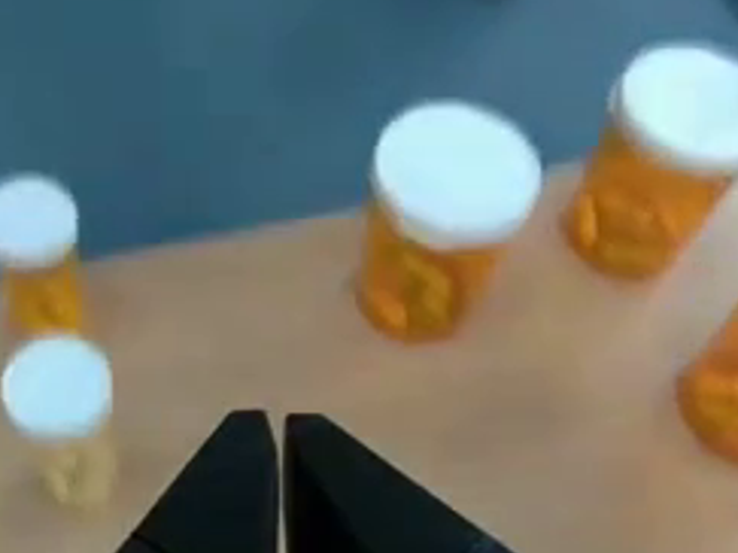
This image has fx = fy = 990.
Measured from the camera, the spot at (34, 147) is 39.9 centimeters away.
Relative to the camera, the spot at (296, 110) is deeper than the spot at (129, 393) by 13.1 centimeters.
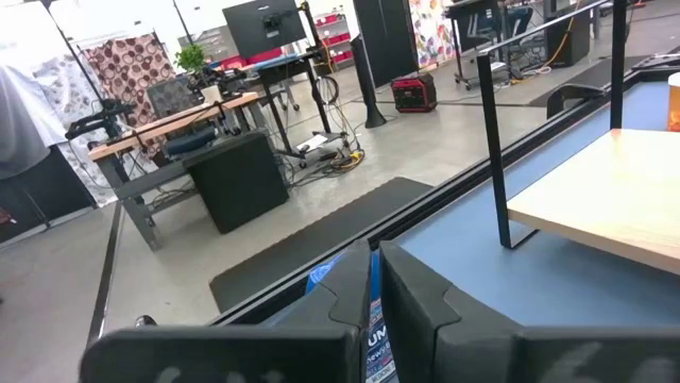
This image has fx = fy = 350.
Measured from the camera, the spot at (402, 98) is 373.2 centimeters away.
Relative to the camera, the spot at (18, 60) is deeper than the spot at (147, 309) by 125.5 centimeters.
